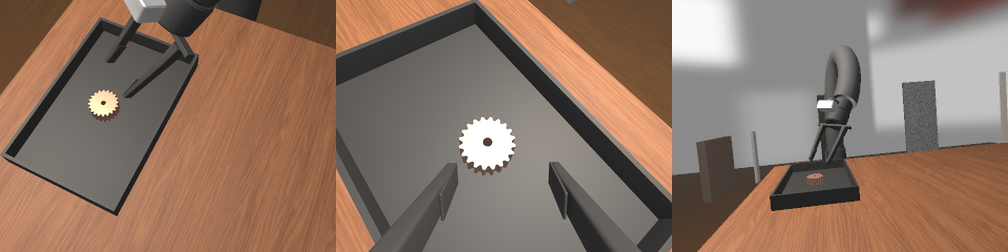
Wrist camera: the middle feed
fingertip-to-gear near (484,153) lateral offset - 1.3 centimetres left.
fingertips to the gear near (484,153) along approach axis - 3.5 centimetres.
